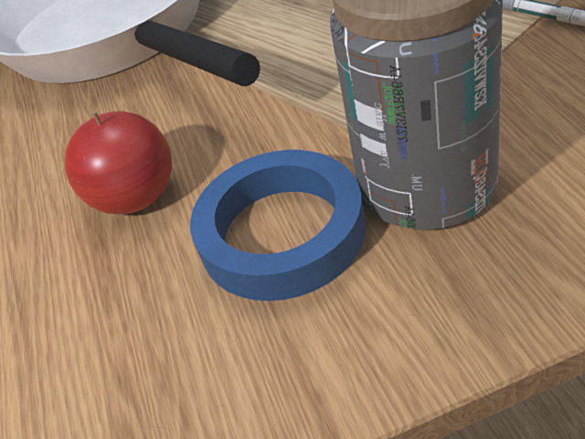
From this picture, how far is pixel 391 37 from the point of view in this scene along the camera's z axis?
321mm

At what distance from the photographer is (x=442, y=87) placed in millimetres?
334

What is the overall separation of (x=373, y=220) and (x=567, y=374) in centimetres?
14.3

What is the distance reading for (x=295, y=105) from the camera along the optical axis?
526 mm

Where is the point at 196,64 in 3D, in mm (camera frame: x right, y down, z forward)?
(-70, -112, 491)

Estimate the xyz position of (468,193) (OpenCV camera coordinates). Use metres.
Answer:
(0.101, -0.015, 0.390)

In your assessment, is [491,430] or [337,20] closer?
[337,20]

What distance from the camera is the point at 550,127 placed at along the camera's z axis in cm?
45.5

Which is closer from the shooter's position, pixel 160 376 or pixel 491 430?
pixel 160 376

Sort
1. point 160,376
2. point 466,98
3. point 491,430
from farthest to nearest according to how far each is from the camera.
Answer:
point 491,430 → point 160,376 → point 466,98

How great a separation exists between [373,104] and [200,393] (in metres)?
0.178

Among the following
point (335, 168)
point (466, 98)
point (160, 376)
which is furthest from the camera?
point (335, 168)

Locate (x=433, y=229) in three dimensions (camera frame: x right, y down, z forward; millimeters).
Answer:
(86, 6, 413)

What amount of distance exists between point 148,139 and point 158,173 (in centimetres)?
2.3

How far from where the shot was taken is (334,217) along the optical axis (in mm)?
402

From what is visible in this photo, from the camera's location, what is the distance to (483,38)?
32.6cm

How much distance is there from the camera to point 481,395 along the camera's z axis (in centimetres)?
33.4

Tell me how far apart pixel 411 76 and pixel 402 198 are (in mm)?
85

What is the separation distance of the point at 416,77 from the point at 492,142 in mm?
77

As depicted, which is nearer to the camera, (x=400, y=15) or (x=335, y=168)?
(x=400, y=15)

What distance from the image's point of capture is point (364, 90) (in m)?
0.349

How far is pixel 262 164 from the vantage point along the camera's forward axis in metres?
0.449

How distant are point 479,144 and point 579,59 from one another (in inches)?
7.27
